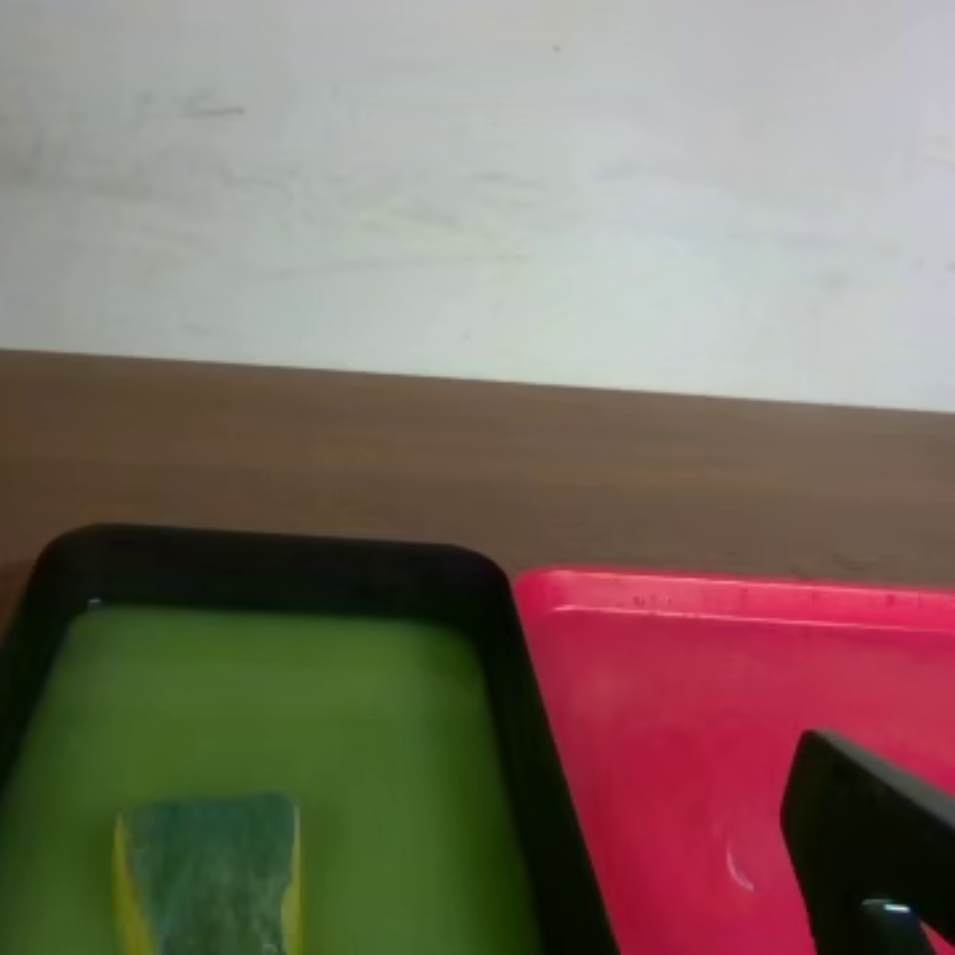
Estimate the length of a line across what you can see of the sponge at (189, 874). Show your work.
True size ≈ 5.2 cm
Opposite edges: (115, 874), (298, 874)
Size in pixels = 298 - 115 = 183 px
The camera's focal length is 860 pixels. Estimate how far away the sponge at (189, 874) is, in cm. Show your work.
Depth = focal length × true size / size in pixels = 860 × 5.2 / 183 = 24.4 cm
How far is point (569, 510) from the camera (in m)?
0.497
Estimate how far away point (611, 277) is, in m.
0.618
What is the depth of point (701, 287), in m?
0.627
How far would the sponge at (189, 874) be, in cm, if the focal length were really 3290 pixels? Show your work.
Depth = focal length × true size / size in pixels = 3290 × 5.2 / 183 = 93.5 cm
